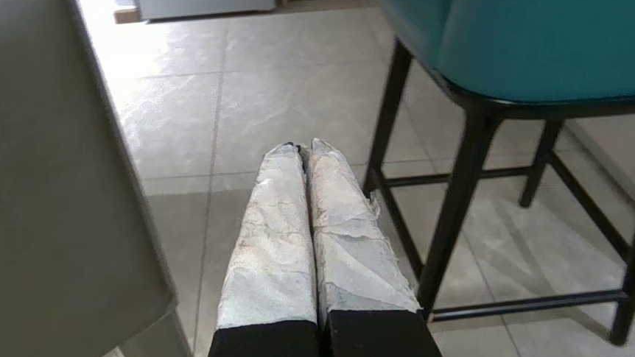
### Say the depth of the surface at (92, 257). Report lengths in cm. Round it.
Close to 29 cm.

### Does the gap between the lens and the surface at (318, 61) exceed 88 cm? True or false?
true

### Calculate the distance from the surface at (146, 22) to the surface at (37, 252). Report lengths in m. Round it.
roughly 2.15 m

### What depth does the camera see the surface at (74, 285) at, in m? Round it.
It's 0.29 m away.

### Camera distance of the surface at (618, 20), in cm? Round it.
Its depth is about 49 cm.

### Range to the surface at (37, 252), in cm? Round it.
26 cm or so.

